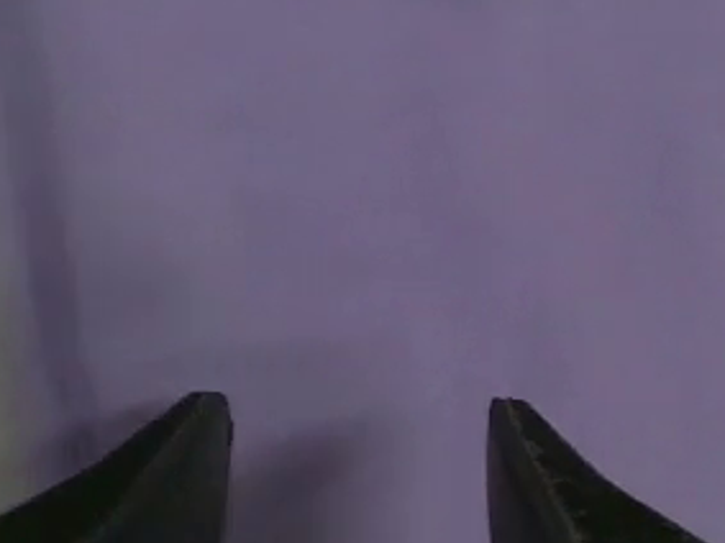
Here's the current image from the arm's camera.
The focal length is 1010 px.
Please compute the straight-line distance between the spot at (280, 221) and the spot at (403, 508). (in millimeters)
68 millimeters
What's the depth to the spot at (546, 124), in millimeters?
226 millimeters
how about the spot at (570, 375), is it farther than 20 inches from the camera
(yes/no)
no
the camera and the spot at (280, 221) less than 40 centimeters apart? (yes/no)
yes
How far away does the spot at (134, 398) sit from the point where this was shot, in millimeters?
179 millimeters
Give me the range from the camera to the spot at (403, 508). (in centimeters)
21.2 centimeters
